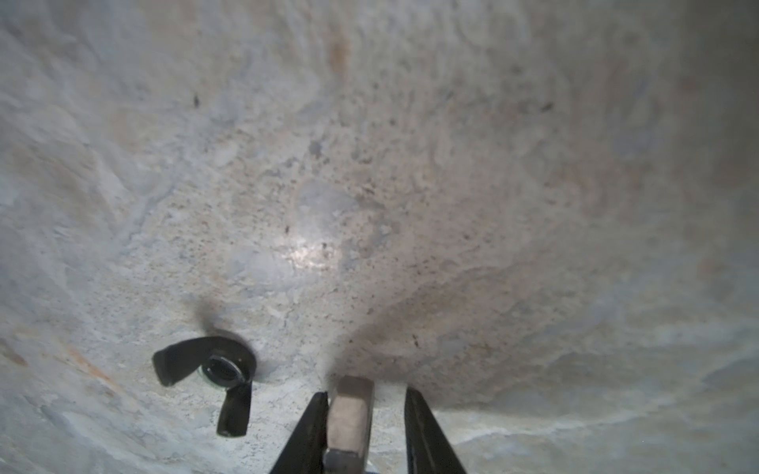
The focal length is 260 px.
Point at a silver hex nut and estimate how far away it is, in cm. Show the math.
Location: (351, 406)
Opposite edges: (326, 423), (370, 428)
Size in the image = √((370 - 326)² + (428 - 423)²) = 44 px
Physical size ≈ 1.4 cm
Depth = focal length × physical size / size in the image = 260 × 1.4 / 44 = 8.3 cm
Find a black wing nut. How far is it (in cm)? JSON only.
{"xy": [210, 369], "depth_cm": 9.6}
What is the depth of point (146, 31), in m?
0.057
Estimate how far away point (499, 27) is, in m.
0.048
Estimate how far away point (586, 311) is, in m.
0.071
